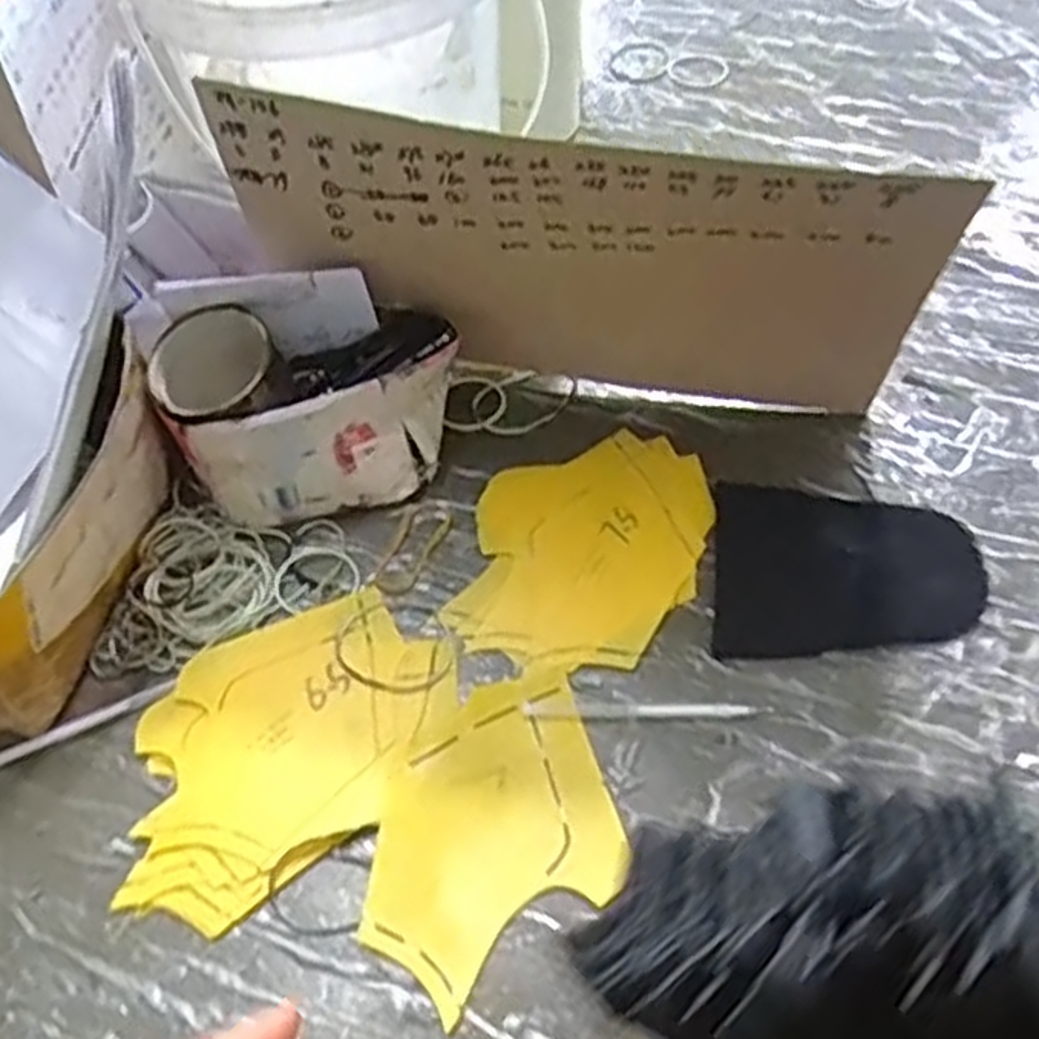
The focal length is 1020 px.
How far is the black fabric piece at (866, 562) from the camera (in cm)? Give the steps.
Edge pixels: (714, 572), (987, 579)
Actual span across the line of sight: about 13.2 cm
Span in pixels = sqrt((987 - 714)^2 + (579 - 572)^2) = 273 px
Distance from the camera = focal length * actual span / span in pixels = 1020 * 13.2 / 273 = 49.3 cm
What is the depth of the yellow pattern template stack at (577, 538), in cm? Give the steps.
Edge pixels: (474, 522), (714, 522)
Actual span across the line of sight: about 12.0 cm
Span in pixels = 714 - 474 = 240 px
Distance from the camera = focal length * actual span / span in pixels = 1020 * 12.0 / 240 = 51.0 cm
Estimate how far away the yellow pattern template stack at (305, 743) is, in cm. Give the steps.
Edge pixels: (110, 907), (454, 657)
Actual span across the line of sight: about 19.1 cm
Span in pixels = sqrt((454 - 110)^2 + (907 - 657)^2) = 425 px
Distance from the camera = focal length * actual span / span in pixels = 1020 * 19.1 / 425 = 45.8 cm
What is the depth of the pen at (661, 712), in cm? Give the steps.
Edge pixels: (523, 711), (766, 712)
Actual span across the line of sight: about 10.8 cm
Span in pixels = sqrt((766 - 523)^2 + (712 - 711)^2) = 243 px
Distance from the camera = focal length * actual span / span in pixels = 1020 * 10.8 / 243 = 45.3 cm
